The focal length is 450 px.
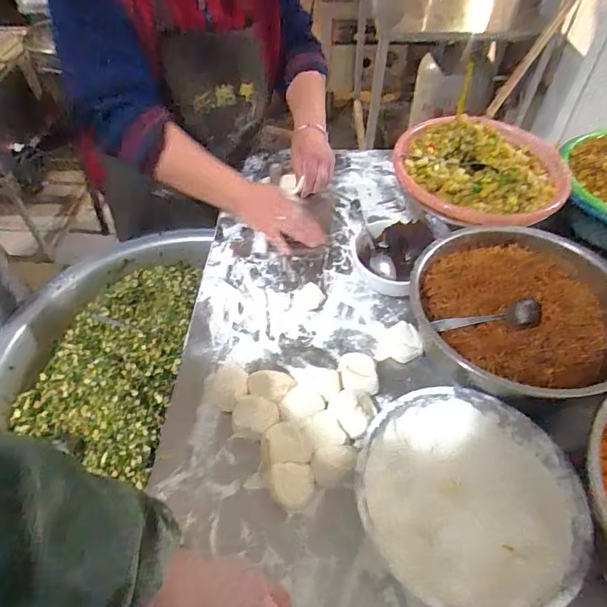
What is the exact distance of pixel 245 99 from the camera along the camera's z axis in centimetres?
82.9

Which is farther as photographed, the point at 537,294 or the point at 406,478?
the point at 537,294

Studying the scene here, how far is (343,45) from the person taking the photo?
2429 mm

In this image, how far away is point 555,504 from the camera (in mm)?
453

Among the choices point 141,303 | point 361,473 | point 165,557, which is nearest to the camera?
point 165,557

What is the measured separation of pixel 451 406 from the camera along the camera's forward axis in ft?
1.747

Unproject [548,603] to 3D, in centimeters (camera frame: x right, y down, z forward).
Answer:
(20.9, 25.6, 38.8)

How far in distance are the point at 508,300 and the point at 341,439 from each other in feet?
0.938

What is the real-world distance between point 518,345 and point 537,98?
178.7 cm

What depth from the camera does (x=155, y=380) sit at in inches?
34.86

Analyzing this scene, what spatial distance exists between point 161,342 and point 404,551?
2.240ft

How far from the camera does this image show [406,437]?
516mm

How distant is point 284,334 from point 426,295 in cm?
20.7

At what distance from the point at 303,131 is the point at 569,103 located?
5.716 feet

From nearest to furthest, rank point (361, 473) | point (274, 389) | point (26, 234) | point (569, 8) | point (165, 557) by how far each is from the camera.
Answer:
point (165, 557), point (361, 473), point (274, 389), point (569, 8), point (26, 234)

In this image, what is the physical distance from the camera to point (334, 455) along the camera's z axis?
520mm

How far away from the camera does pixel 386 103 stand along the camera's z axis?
99.01 inches

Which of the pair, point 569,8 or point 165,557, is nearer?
point 165,557

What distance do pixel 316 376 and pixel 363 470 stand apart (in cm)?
15.8

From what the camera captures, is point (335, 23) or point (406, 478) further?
point (335, 23)

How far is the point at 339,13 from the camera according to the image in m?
2.208

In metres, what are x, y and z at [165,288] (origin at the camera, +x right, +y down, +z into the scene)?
(-0.310, -0.034, 1.025)

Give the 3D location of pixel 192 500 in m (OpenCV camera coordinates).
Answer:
(-0.124, 0.222, 0.511)
